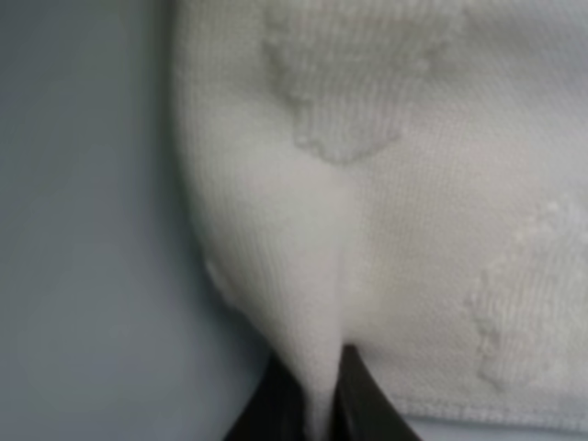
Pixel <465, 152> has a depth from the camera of 10 centimeters.
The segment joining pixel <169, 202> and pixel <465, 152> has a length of 6 centimeters.
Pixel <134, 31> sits 10 centimeters from the camera.
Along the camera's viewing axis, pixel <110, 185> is 11 centimeters out.
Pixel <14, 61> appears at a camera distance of 10 centimeters.
